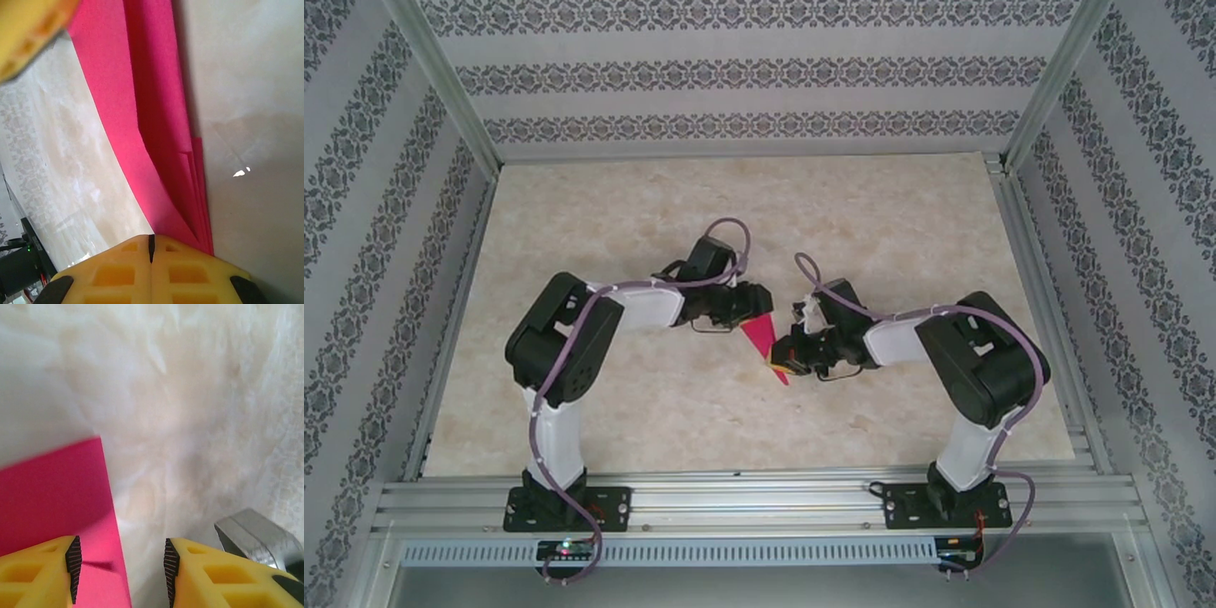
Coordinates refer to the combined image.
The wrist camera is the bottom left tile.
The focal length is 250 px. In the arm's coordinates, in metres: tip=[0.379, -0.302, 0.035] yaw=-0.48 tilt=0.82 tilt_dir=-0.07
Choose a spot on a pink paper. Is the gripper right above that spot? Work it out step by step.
Pink paper: pixel (18, 514)
Going straight down, the gripper lands at: (94, 533)
Error right in the picture ≈ -0.032 m
Error up in the picture ≈ 0.017 m
Picture right, in the arm's axes = (cos(yaw), sin(yaw)) = (cos(-0.48), sin(-0.48)) = (0.887, -0.462)
Picture up, in the arm's axes = (-sin(yaw), cos(yaw)) = (0.462, 0.887)
Move = error right × picture right + error up × picture up = -0.032 × (0.887, -0.462) + 0.017 × (0.462, 0.887) = (-0.021, 0.030) m
New position = tip + move = (0.379, -0.302) + (-0.021, 0.030) = (0.358, -0.272) m
Distance to move = √((-0.021)² + 0.030²) = 0.037 m
Lined up (within 0.02 m)? 0.037 ≥ 0.02, so no
